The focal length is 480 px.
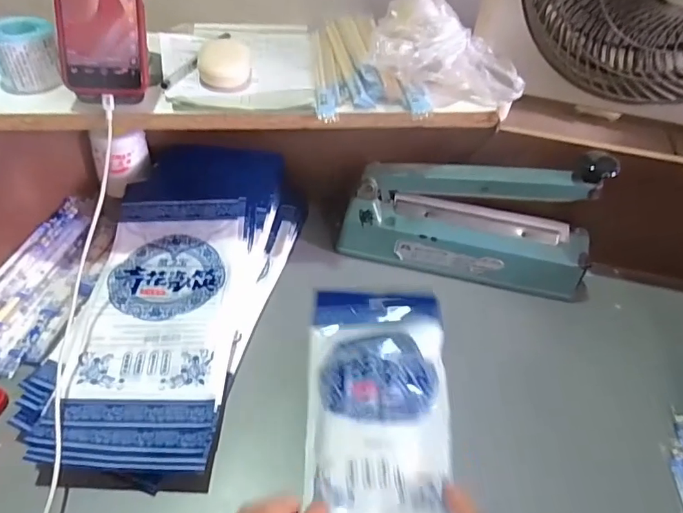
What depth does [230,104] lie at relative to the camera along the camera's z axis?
49.4 cm

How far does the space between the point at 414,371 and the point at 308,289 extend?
175 millimetres

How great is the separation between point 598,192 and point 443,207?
0.168 metres

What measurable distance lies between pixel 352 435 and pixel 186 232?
1.060 feet

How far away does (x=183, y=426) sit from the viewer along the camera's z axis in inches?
17.59

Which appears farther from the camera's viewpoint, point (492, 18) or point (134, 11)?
point (492, 18)

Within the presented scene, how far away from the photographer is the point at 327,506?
37.3 centimetres

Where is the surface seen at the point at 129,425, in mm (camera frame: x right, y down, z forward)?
(-194, 154, 445)

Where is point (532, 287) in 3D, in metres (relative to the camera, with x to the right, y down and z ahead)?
(0.240, 0.038, 0.613)

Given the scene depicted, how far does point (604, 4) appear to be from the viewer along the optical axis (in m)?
0.516

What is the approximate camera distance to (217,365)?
19.29 inches

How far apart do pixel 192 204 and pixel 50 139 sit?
7.04 inches

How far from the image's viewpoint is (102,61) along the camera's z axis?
454mm

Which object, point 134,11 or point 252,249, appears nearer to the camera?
point 134,11

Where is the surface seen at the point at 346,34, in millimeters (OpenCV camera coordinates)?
(7, -290, 621)

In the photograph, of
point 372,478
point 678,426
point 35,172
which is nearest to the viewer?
point 372,478

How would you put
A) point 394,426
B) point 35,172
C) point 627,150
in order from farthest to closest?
point 627,150 → point 35,172 → point 394,426

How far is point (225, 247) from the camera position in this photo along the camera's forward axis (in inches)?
23.13

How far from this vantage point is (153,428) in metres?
0.445

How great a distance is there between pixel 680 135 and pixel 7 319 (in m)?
0.822

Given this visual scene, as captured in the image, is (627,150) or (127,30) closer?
(127,30)

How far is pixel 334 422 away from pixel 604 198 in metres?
0.511

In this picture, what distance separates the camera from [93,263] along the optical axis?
588 mm
